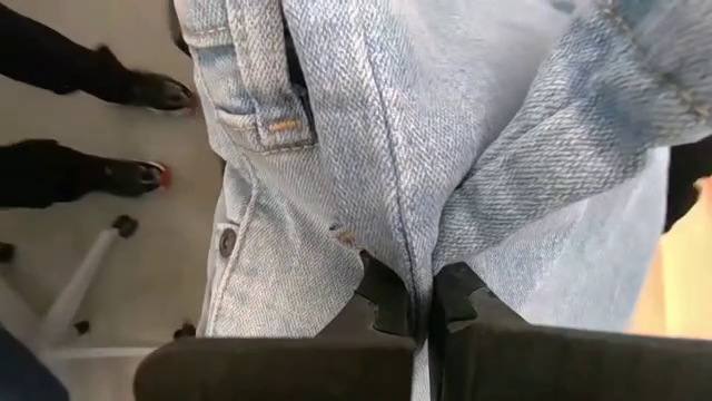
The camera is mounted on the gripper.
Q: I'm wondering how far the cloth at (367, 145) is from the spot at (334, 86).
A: My estimate is 1.6 centimeters.
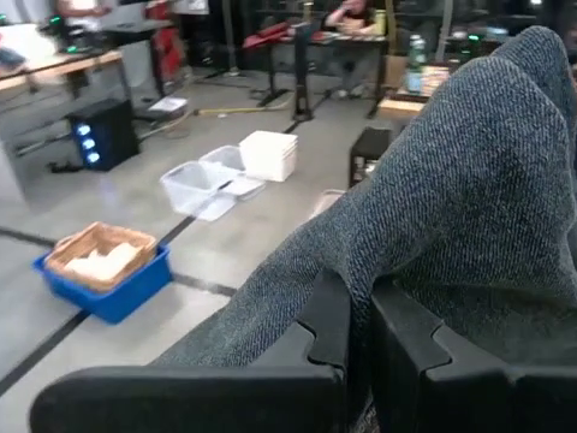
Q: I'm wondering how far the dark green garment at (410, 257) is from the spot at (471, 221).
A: My estimate is 2.0 centimeters.
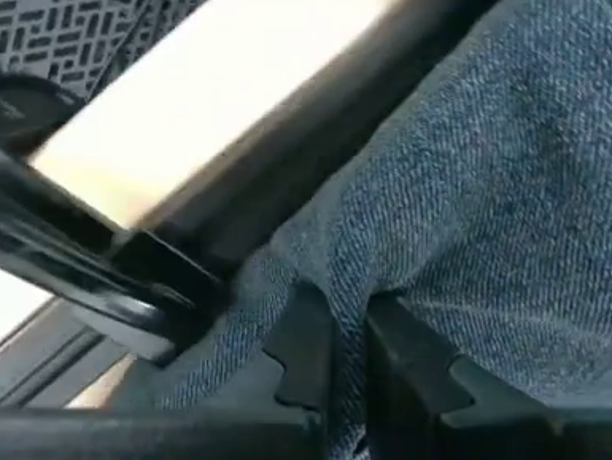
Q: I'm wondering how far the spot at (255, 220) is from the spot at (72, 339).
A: My estimate is 4.9 centimeters.
